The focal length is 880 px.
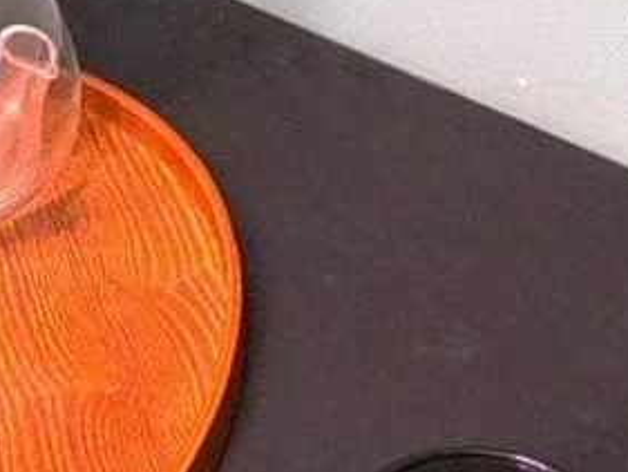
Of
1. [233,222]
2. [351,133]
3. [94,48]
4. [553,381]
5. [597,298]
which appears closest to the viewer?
[553,381]

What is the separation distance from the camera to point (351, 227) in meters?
0.325

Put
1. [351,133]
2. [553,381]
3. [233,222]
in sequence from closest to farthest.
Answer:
[553,381]
[233,222]
[351,133]

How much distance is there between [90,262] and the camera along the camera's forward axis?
1.008 ft

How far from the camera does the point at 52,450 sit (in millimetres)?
247

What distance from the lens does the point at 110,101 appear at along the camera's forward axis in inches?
14.37

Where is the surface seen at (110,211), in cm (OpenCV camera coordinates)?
(-7.1, -0.8, 32.9)

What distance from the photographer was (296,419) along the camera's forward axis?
10.05 inches

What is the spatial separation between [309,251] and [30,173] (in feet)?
0.300

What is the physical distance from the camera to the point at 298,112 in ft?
1.267

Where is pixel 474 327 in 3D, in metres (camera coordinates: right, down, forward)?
(0.053, 0.030, 0.283)

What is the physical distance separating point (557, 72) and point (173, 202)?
16.4cm

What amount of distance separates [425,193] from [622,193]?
0.078 m

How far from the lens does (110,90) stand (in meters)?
0.368

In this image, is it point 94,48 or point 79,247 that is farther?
point 94,48

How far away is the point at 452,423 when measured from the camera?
25.2 centimetres

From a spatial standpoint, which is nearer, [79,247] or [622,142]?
[79,247]

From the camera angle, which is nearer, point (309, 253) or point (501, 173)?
point (309, 253)

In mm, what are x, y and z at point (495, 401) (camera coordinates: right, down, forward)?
(54, 50, 258)

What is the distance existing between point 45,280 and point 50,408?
5.6cm

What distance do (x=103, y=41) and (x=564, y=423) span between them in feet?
0.939

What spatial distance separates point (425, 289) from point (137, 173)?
4.75 inches

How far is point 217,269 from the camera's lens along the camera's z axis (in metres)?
0.302
